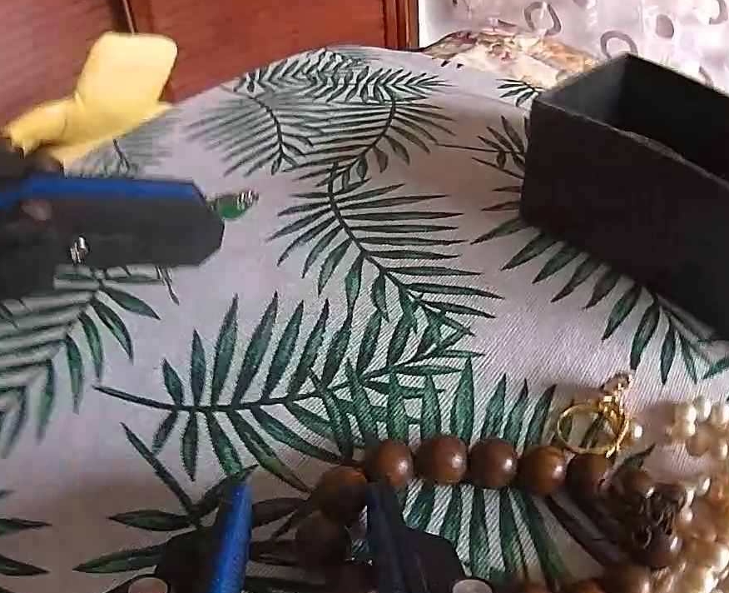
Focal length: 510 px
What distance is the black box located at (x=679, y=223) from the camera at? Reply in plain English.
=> I'd say 157mm.
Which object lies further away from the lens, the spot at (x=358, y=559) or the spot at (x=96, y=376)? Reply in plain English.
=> The spot at (x=96, y=376) is further away.
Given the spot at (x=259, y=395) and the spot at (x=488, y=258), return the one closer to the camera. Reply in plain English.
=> Closer: the spot at (x=259, y=395)
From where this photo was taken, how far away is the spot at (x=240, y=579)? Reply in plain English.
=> 84mm, roughly.
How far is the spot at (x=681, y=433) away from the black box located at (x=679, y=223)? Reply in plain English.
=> They're about 73mm apart.
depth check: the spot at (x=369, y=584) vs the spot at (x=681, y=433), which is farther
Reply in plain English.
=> Probably the spot at (x=681, y=433).
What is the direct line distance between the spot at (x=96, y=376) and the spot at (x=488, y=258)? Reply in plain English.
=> It's about 154mm.
